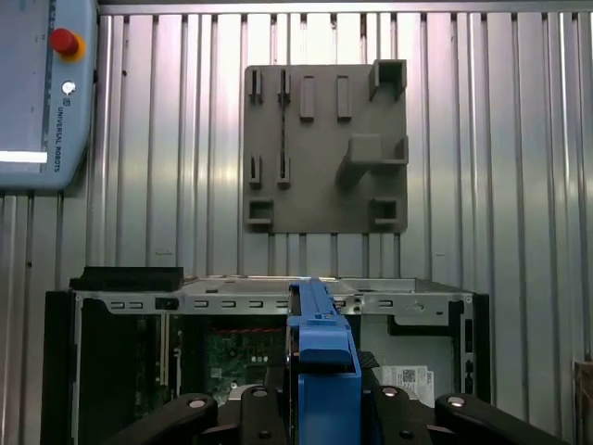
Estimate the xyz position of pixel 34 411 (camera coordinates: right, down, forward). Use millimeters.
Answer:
(-333, 237, 467)

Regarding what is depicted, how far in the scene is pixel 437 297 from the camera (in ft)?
0.967

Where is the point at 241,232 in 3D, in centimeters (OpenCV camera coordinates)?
(-6.8, 0.7, 47.6)

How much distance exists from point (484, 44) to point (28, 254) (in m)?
0.667

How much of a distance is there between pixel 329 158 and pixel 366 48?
0.528ft

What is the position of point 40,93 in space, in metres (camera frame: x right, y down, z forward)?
(-0.317, -0.167, 0.454)

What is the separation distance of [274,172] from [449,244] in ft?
0.792

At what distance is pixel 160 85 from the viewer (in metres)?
0.487

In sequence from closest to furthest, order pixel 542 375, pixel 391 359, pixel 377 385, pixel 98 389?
pixel 377 385
pixel 391 359
pixel 98 389
pixel 542 375

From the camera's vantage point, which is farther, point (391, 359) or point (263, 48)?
point (263, 48)

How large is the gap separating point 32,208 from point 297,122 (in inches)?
14.52

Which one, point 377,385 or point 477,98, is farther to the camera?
point 477,98

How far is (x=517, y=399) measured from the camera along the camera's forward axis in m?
0.456

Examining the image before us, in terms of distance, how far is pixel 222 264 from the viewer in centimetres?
47.3

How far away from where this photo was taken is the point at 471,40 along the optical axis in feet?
1.597

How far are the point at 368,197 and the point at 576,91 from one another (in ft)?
1.021

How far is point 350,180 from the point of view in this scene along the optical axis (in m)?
0.436

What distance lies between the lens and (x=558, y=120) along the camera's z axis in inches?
18.74

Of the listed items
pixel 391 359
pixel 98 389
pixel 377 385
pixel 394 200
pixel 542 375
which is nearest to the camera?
pixel 377 385

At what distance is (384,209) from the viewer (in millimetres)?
448

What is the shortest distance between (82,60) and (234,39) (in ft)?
0.631

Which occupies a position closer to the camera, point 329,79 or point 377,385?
point 377,385

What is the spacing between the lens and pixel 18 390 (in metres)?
0.469
